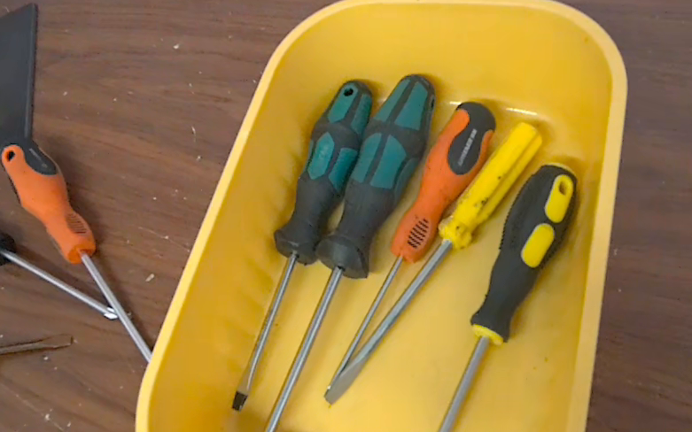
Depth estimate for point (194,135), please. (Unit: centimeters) 39.4 centimeters
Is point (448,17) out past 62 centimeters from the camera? no
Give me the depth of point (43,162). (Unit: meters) 0.381 meters
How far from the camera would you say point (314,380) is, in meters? 0.293 meters
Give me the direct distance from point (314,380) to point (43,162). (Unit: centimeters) 23.2 centimeters
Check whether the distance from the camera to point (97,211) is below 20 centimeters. no
